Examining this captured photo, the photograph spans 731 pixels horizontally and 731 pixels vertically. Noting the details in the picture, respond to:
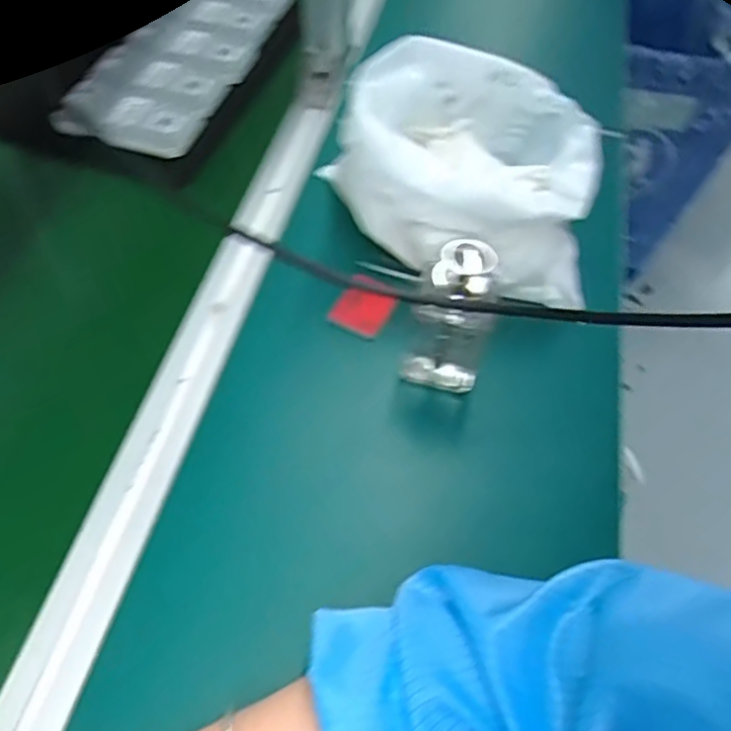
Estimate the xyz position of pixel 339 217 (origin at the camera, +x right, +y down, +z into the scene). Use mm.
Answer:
(-23, -129, 560)

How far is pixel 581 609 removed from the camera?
0.32m

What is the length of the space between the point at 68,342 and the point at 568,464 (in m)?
0.56

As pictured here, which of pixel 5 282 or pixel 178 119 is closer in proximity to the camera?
pixel 178 119

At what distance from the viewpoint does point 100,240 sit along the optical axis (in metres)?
0.71

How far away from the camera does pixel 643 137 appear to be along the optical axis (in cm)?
104.2

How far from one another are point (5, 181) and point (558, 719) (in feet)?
2.22

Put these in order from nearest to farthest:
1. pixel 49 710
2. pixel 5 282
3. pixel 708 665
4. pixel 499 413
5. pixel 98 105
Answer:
pixel 708 665 → pixel 49 710 → pixel 499 413 → pixel 98 105 → pixel 5 282

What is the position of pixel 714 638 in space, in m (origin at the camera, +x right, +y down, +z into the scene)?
(0.137, 0.107, 0.252)

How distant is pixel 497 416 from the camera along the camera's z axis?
1.510ft

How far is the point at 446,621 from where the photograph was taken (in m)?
0.32

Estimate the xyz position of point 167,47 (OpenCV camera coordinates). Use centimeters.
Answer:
(-19.2, -30.7, 62.2)

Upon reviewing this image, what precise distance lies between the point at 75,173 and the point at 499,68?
17.81 inches

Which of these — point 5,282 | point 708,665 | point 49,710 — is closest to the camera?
point 708,665

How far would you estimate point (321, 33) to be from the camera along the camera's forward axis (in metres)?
0.59

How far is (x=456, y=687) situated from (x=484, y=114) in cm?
41.3

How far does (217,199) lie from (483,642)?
561 mm

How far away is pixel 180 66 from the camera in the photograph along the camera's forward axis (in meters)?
0.61

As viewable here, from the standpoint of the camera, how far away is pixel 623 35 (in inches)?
25.90

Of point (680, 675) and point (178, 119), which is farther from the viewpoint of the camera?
point (178, 119)

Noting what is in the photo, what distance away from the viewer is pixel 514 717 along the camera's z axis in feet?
0.94

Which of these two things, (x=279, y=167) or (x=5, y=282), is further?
(x=5, y=282)

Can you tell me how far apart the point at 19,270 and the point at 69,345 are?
0.313ft
